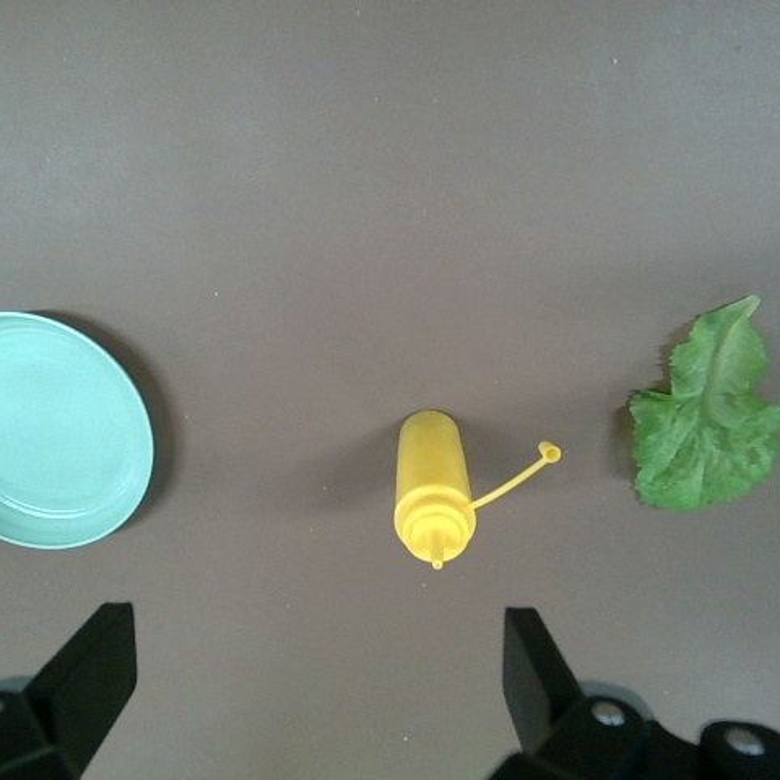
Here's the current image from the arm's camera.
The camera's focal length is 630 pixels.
The along-axis distance from the fingertips to the yellow squeeze bottle works out to 20 centimeters.
The lateral offset of the yellow squeeze bottle from the gripper fingertips is 5 centimeters right.
The distance separating the mint green plate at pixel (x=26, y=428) from the fingertips is 43 centimeters.
Relative to the gripper's fingertips, the green lettuce leaf is positioned 27 centimeters right, 1 centimeter up and 30 centimeters forward.
